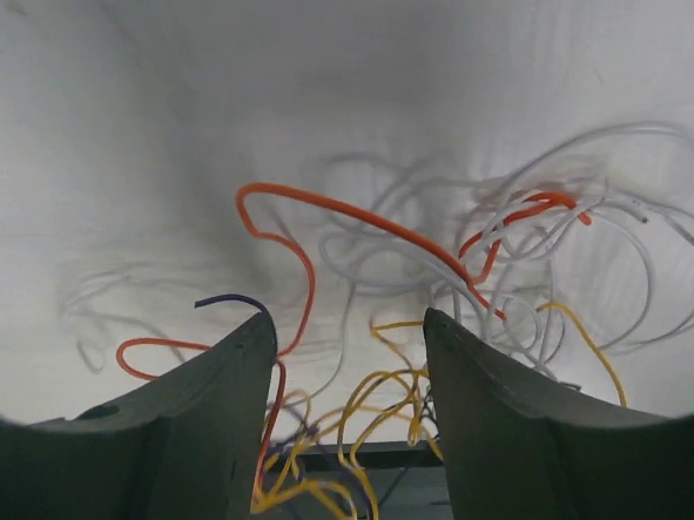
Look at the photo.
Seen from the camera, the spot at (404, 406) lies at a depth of 21.6 cm.
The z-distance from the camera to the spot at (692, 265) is 14.0 cm.
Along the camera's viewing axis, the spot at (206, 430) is 8.0 cm out.
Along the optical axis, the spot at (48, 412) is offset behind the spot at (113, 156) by 11.3 cm.
